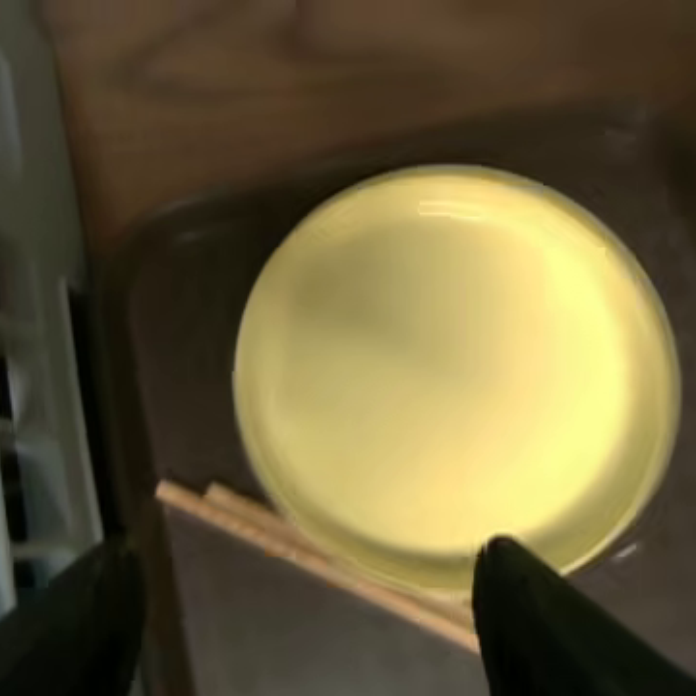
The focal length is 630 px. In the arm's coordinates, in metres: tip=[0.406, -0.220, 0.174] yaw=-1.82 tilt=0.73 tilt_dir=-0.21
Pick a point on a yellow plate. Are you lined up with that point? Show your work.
Yellow plate: at (457, 364)
Going straight down, the gripper lands at: (310, 544)
Offset right in the picture ≈ 0.067 m
Offset up in the picture ≈ 0.079 m
Picture right, in the arm's axes = (cos(yaw), sin(yaw)) = (cos(-1.82), sin(-1.82)) = (-0.247, -0.969)
Picture up, in the arm's axes = (-sin(yaw), cos(yaw)) = (0.969, -0.247)
Move = offset right · picture right + offset up · picture up = 0.067 · (-0.247, -0.969) + 0.079 · (0.969, -0.247) = (0.060, -0.084) m
Target = tip + move = (0.406, -0.220) + (0.060, -0.084) = (0.466, -0.304) m
Distance to move = √(0.060² + (-0.084)²) = 0.103 m
Lined up (within 0.02 m)? 0.103 ≥ 0.02, so no
